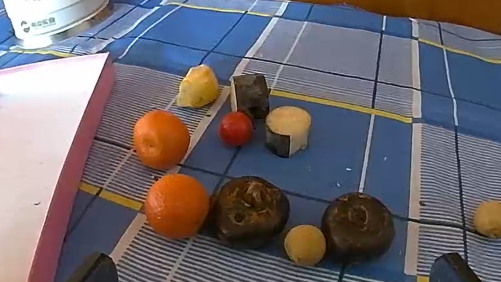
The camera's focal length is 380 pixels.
In terms of actual size, which is smaller: the small tan ball or the dark wrinkled fruit located at (251, 209)?
small tan ball

In this image, would the small tan ball be right or left of the orange located at (176, 206)?
right

Which vertical direction in the image is the tomato located at (235, 129) from the dark wrinkled fruit located at (251, 209)? Answer up or down.
up

